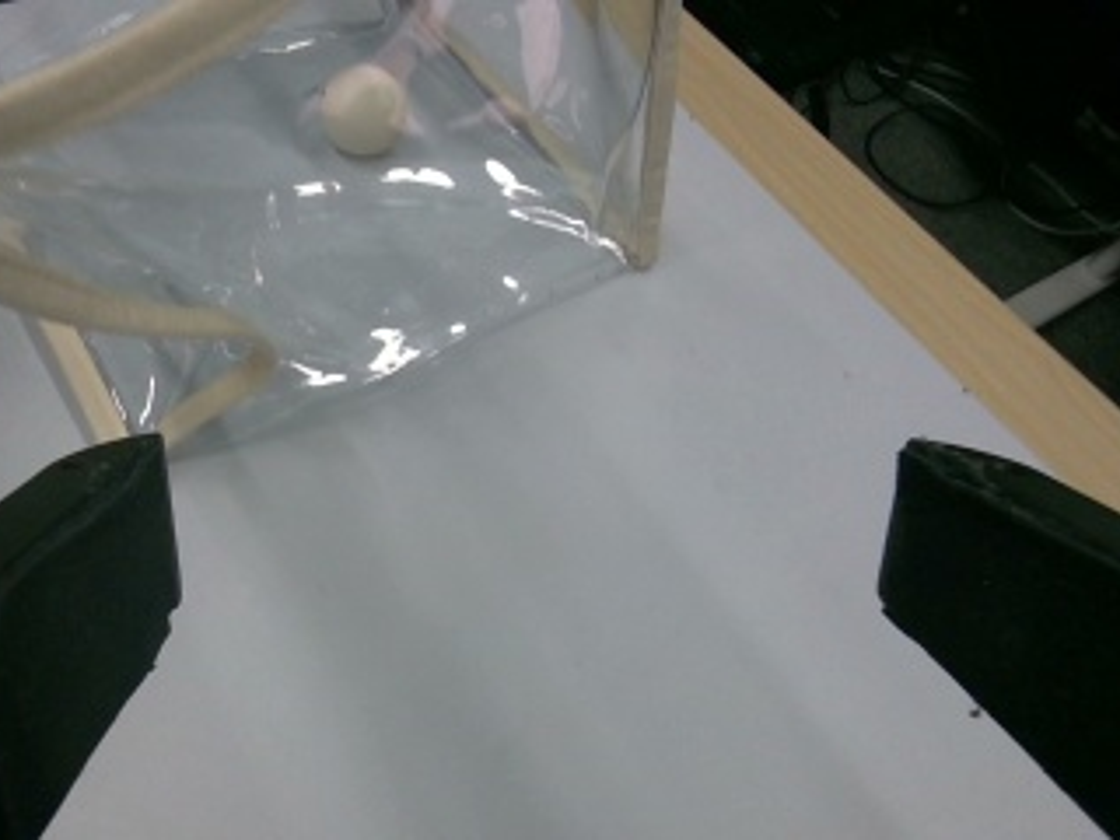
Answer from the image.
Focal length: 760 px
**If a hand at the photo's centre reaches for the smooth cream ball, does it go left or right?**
left

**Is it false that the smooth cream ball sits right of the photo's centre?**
yes

